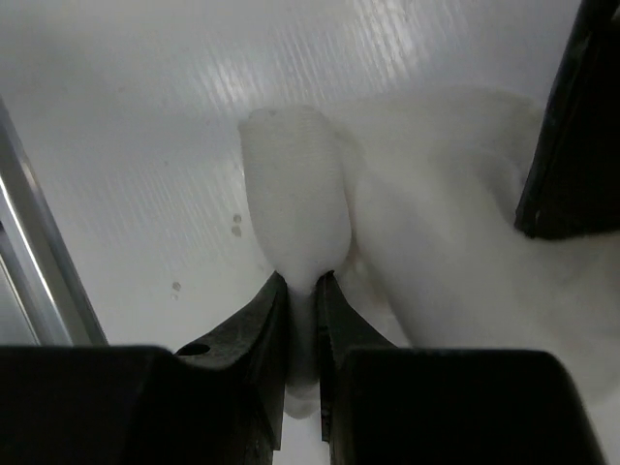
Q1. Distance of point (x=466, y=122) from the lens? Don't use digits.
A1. Fourteen centimetres

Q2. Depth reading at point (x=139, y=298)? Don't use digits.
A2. Eighteen centimetres

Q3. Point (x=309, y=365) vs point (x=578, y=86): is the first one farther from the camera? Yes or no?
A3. Yes

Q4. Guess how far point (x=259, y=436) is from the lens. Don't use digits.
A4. Seven centimetres

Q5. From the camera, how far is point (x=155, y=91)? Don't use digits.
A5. Sixteen centimetres

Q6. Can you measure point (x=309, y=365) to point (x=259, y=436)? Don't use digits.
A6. Six centimetres

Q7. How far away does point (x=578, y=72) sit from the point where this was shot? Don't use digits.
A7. Seven centimetres

